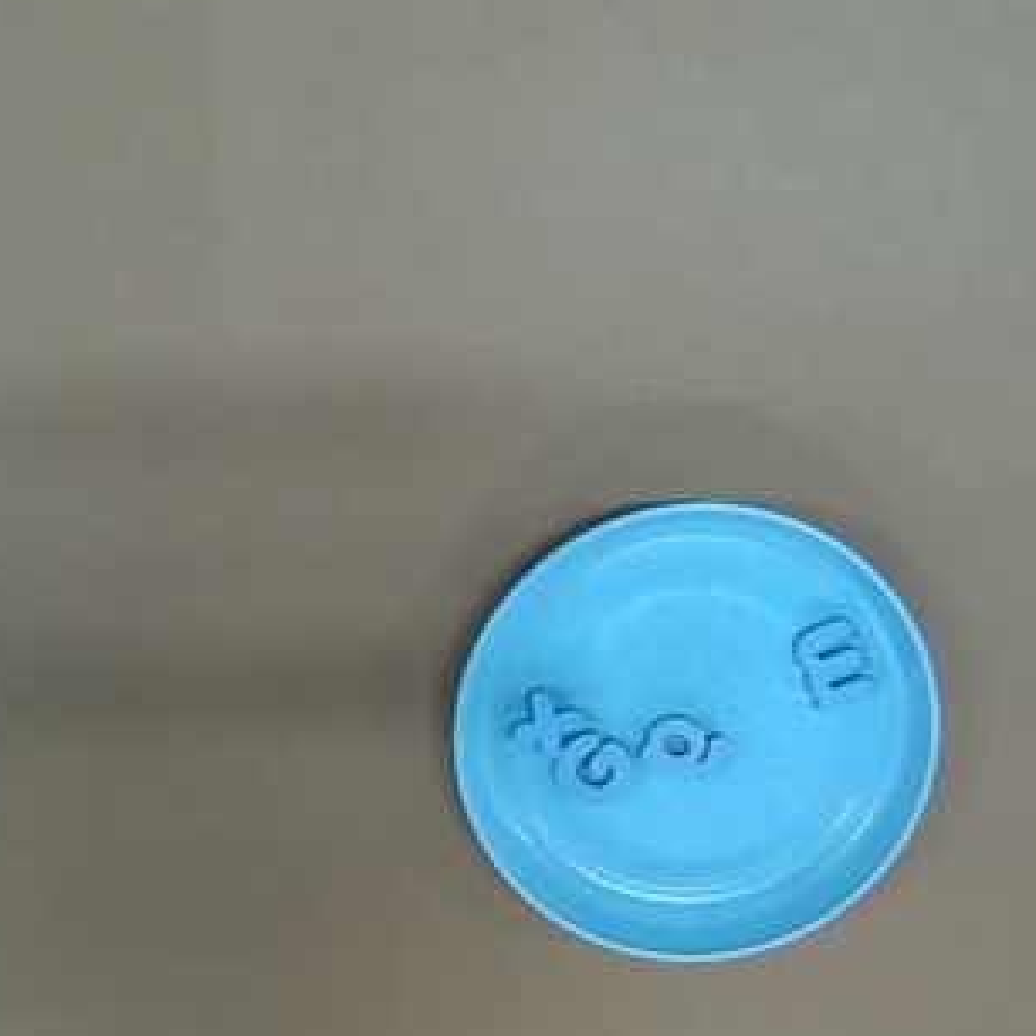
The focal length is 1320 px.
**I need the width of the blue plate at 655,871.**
19.8 cm

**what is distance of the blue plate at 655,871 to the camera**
56.4 cm

